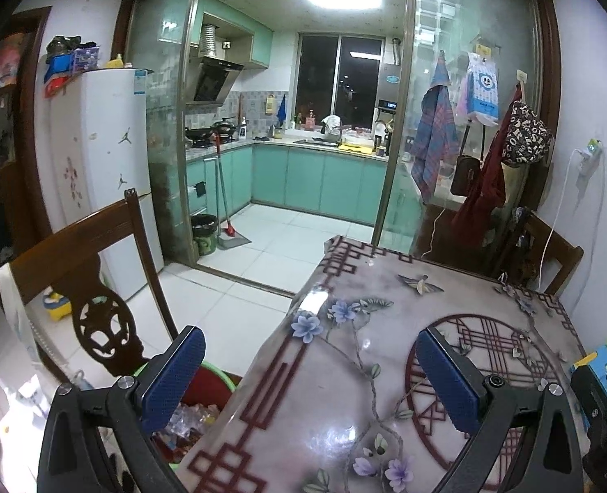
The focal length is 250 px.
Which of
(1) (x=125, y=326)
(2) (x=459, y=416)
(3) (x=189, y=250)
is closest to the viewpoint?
(2) (x=459, y=416)

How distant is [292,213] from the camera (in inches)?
111.53

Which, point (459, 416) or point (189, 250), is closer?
point (459, 416)

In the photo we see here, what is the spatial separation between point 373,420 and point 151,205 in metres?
1.76

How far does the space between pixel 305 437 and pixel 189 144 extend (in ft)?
8.12

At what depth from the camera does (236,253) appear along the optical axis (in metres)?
2.03

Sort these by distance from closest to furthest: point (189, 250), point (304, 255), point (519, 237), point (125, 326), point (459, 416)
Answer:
point (459, 416)
point (125, 326)
point (519, 237)
point (189, 250)
point (304, 255)

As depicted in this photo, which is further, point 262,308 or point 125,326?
point 262,308

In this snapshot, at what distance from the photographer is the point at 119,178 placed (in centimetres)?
115.5

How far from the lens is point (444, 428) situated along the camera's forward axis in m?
0.27

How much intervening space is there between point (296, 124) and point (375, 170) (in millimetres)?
1308

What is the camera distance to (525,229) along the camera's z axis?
82.3 cm

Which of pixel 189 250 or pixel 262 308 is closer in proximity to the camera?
pixel 262 308

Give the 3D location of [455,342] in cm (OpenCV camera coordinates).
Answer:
(31.8, 20.1, 42.9)

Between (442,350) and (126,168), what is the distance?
5.432ft

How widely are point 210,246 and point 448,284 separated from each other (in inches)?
70.13

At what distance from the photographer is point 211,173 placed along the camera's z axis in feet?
6.85

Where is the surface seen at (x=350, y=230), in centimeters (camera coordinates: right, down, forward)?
(49.7, -17.4, 261.3)

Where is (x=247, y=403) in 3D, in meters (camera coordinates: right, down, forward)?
(-0.084, 0.229, 0.311)

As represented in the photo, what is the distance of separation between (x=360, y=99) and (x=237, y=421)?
3230 mm

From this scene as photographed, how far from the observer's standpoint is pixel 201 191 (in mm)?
2035

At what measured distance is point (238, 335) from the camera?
131.1 cm

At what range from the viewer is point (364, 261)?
675 millimetres
